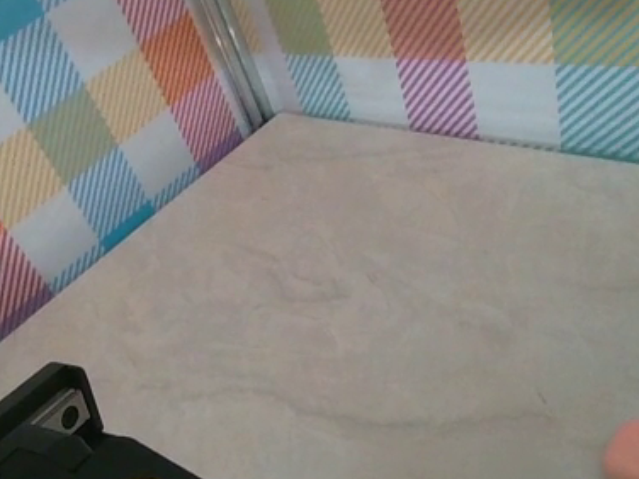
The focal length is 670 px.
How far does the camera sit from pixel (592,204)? 590mm
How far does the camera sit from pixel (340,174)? 748mm
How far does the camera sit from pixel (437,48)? 699mm
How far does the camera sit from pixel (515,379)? 473mm
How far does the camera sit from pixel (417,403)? 479mm
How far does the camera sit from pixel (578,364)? 470mm
